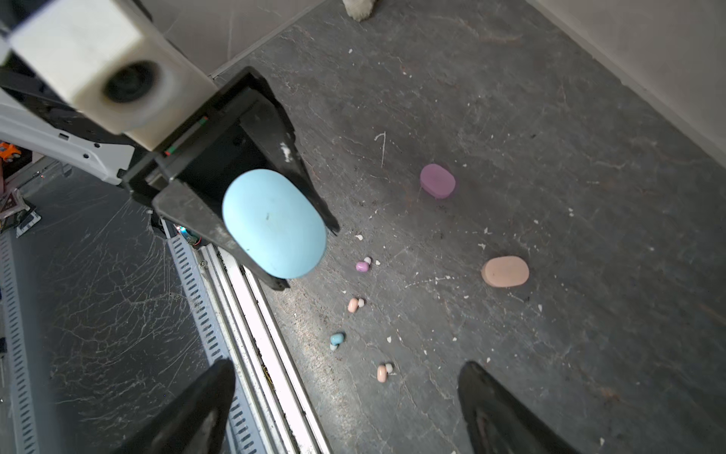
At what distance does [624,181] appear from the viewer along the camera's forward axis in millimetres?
395

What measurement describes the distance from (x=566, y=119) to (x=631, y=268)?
238 mm

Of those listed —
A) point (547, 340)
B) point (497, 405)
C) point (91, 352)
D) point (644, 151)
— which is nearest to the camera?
point (497, 405)

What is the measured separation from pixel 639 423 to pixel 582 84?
1.580 feet

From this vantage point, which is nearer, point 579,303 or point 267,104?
point 267,104

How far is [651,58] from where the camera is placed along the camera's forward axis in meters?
0.41

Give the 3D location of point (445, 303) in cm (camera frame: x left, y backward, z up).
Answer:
(-14.9, -39.6, -11.0)

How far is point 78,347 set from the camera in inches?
18.65

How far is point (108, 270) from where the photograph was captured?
50.0 centimetres

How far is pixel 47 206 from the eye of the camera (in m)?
0.56

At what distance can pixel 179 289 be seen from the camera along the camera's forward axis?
0.47m

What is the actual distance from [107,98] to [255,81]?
0.09 m

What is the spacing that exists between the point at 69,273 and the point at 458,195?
2.531 feet

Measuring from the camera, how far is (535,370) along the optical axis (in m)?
0.36

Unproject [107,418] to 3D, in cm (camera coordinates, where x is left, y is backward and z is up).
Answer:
(41.5, -43.4, -30.5)

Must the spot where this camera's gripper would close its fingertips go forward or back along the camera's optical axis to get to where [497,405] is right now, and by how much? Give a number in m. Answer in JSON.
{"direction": "back", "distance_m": 0.026}

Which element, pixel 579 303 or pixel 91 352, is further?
pixel 91 352

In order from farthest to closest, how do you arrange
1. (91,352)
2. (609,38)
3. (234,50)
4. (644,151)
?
(234,50) → (91,352) → (609,38) → (644,151)

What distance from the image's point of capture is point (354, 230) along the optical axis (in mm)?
445

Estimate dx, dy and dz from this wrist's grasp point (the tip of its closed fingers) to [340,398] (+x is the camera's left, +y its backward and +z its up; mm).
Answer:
(14, -293, -193)

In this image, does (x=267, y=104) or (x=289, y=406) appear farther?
(x=289, y=406)

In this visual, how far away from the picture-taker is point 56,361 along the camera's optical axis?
1.556 feet

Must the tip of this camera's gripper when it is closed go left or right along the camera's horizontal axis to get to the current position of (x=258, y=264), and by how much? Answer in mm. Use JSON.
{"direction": "left", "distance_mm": 49}

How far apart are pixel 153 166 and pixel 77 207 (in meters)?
0.62

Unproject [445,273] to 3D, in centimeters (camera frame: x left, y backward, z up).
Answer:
(-15.2, -40.6, -6.9)

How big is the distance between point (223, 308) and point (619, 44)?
79.8 cm

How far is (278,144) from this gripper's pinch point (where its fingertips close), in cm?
11.6
